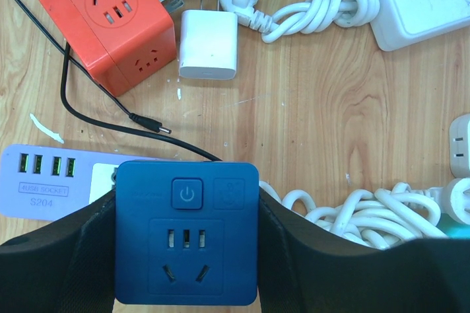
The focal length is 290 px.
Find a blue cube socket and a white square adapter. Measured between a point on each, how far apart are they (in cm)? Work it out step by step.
Blue cube socket: pixel (186, 202), depth ≈ 11.2 cm
White square adapter: pixel (210, 26), depth ≈ 20.1 cm
Difference in the image plane ≈ 11.0 cm
Depth difference = 20.1 − 11.2 = 8.9 cm
Distance = √(difference in the image plane² + depth difference²) = √(11.0² + 8.9²) = 14.1 cm
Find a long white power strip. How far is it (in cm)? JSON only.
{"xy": [414, 18], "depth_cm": 20.4}
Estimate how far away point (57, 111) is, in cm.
22.0
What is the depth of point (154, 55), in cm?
19.3
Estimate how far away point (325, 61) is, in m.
0.231
